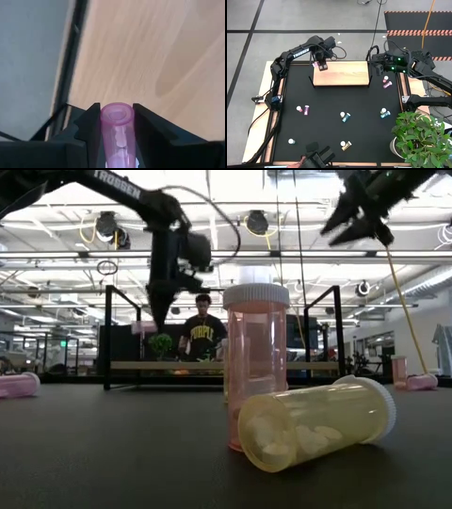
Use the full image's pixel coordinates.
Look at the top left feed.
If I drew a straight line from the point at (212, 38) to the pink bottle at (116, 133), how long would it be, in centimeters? 13.3 cm
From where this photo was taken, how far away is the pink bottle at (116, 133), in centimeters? 9.9 cm
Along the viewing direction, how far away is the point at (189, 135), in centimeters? 6.4 cm
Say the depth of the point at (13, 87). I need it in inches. 45.1 in
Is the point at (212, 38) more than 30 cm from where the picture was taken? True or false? false
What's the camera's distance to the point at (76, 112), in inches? 8.1 in
